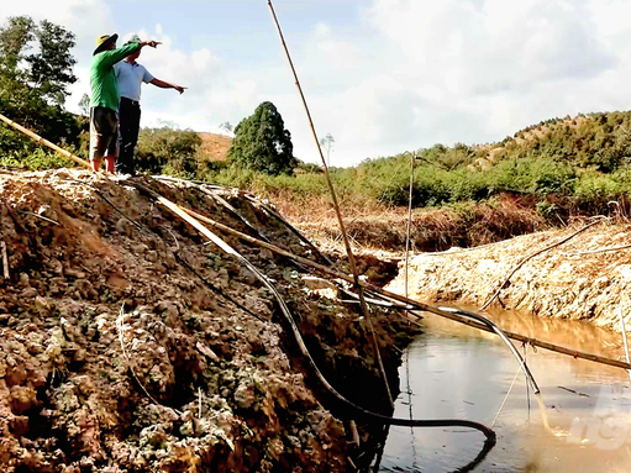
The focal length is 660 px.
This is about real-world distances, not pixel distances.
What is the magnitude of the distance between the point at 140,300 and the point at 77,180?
5.06 ft

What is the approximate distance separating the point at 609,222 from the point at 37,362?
37.6 ft

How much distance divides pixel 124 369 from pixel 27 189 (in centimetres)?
155

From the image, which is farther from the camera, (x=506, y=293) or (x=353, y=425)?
(x=506, y=293)

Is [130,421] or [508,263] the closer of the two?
[130,421]

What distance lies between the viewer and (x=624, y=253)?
33.6 ft

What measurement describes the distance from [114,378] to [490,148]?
103 feet

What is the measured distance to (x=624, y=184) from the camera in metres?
18.7

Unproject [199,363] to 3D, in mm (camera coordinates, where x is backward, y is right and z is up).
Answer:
(-3405, -592, -649)

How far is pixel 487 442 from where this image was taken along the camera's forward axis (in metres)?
4.75

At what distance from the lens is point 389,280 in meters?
13.1

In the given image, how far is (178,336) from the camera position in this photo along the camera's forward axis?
345cm

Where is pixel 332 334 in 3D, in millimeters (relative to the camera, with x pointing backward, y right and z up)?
(-5010, 131, -736)

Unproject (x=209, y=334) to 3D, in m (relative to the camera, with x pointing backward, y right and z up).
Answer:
(-3.70, -0.59, -0.54)

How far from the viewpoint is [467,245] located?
16930 millimetres

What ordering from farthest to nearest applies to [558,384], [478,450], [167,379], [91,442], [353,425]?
[558,384], [478,450], [353,425], [167,379], [91,442]

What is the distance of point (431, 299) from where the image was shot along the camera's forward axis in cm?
1220

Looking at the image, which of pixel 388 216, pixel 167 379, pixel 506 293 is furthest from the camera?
pixel 388 216

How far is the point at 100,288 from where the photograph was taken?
3.67 meters

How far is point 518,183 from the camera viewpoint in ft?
65.1

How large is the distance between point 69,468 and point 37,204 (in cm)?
192

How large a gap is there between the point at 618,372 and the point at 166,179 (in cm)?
504
